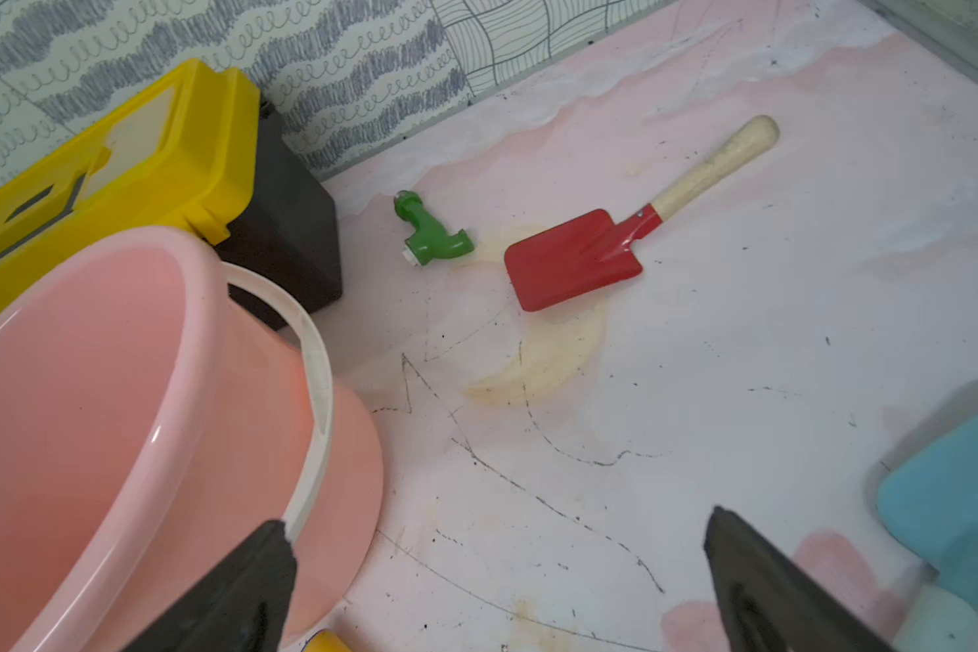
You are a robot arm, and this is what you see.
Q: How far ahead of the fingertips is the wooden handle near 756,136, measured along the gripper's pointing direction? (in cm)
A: approx. 24.4 cm
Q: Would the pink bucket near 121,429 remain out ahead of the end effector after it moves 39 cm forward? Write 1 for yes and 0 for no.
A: 0
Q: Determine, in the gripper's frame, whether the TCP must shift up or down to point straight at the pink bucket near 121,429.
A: down
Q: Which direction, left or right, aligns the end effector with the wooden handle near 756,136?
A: right
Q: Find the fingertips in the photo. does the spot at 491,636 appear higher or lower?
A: lower
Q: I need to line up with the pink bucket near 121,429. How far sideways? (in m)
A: left by 0.251 m
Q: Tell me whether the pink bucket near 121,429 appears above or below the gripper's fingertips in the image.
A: above
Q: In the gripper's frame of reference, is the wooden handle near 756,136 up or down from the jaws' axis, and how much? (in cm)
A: up by 4.2 cm
